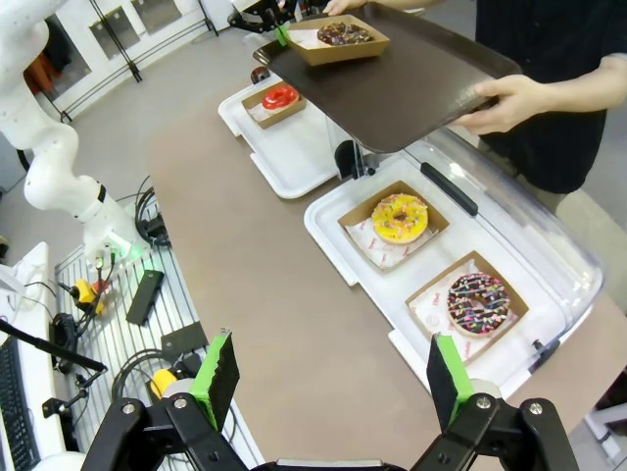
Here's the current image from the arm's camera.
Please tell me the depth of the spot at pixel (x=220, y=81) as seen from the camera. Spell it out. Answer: Two hundred sixty-seven centimetres
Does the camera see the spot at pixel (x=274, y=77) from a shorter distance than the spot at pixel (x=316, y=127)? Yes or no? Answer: No
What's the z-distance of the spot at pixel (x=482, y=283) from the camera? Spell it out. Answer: Forty-eight centimetres
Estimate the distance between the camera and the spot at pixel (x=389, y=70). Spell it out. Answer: Forty-eight centimetres
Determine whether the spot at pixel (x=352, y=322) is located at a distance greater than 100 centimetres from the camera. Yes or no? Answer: No
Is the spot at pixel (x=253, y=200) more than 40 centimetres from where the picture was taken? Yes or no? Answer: Yes
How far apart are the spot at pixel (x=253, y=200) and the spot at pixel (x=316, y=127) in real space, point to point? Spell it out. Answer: Twenty-four centimetres
